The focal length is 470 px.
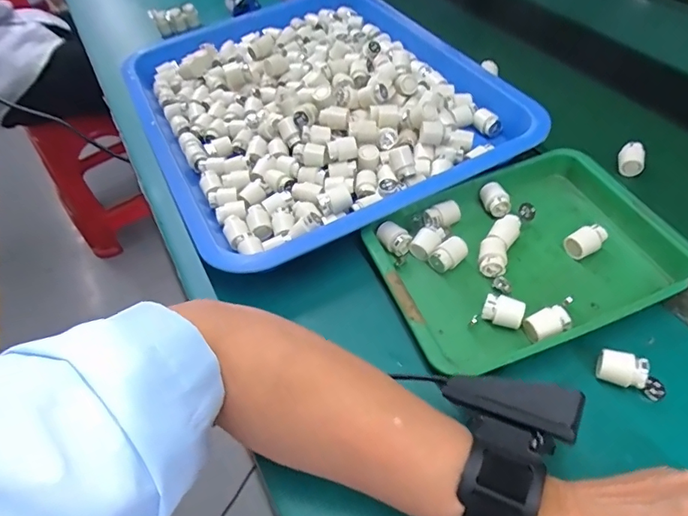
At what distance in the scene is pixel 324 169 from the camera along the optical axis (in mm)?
447

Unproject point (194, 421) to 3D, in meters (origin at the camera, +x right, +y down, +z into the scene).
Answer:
(-0.071, 0.078, 0.227)

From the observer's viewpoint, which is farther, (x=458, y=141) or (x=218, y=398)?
(x=458, y=141)

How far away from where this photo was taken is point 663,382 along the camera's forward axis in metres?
0.307

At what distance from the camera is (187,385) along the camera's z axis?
22.5cm

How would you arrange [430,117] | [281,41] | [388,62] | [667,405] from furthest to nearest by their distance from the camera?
[281,41]
[388,62]
[430,117]
[667,405]

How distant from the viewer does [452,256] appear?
369 mm

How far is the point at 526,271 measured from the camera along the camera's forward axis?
374mm

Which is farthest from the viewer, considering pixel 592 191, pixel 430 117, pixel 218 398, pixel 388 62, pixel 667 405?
pixel 388 62

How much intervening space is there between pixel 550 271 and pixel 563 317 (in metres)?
0.060

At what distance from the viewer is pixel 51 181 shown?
146.5 cm

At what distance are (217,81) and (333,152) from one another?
221mm

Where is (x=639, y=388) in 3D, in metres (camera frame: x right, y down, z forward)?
(0.192, 0.084, 0.300)

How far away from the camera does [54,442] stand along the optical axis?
7.11 inches

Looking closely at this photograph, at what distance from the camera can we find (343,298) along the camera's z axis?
381 millimetres

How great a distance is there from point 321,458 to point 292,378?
45 millimetres

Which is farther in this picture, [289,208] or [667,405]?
[289,208]

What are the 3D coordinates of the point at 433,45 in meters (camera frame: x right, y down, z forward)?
(0.106, -0.251, 0.561)

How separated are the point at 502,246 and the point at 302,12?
0.484 m

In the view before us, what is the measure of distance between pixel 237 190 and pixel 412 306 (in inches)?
8.17

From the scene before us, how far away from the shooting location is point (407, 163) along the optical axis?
16.46 inches

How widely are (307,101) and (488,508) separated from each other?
0.402 metres

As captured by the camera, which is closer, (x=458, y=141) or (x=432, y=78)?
(x=458, y=141)
